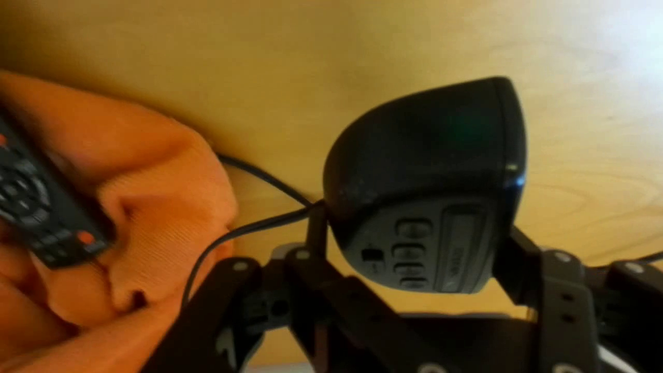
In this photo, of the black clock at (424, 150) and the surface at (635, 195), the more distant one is the surface at (635, 195).
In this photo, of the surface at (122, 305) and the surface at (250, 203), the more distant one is the surface at (250, 203).
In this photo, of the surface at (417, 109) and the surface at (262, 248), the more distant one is the surface at (262, 248).
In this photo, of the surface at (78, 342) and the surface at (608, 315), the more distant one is the surface at (78, 342).
